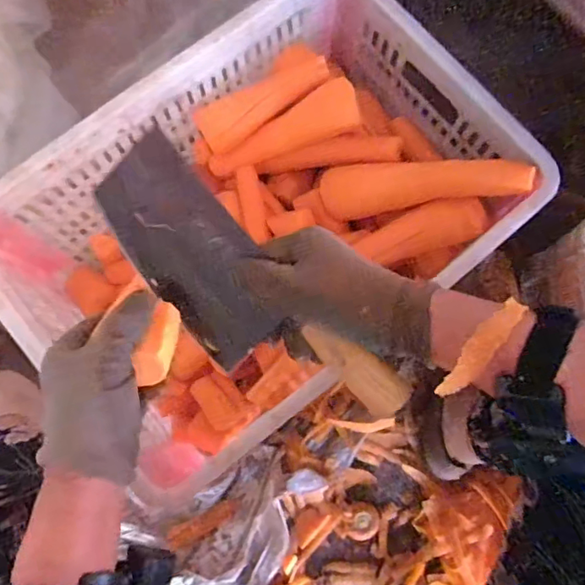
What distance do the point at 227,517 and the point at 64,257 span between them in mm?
405

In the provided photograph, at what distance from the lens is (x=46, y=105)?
77.8cm

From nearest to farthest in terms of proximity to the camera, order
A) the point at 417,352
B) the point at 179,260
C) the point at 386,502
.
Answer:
the point at 417,352, the point at 179,260, the point at 386,502

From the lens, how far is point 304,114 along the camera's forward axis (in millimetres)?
626

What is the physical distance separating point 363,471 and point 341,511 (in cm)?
6.1

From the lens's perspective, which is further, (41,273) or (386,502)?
(386,502)

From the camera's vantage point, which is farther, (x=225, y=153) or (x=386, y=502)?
(x=386, y=502)

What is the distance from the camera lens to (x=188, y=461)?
0.641 metres

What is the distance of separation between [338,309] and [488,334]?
0.092m

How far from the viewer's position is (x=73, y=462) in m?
0.333

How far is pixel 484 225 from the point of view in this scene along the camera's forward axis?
0.581m

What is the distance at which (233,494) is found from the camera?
2.374 ft

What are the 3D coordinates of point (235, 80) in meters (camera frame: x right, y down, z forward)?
(-0.067, -0.248, 0.629)

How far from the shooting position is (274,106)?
622 mm

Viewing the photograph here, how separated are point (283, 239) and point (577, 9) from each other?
13.52 inches

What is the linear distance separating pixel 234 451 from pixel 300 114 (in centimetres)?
38.5

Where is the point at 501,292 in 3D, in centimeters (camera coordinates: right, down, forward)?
(31.0, 0.1, 79.4)

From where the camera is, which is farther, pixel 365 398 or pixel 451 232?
pixel 451 232

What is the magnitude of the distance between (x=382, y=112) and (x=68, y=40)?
530 millimetres

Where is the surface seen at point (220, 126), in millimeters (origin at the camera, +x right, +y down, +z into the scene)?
(-83, -191, 617)

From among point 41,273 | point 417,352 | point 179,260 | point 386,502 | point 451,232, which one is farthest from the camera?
point 386,502

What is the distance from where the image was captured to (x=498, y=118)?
1.801ft

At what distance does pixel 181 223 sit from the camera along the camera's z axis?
1.303 feet
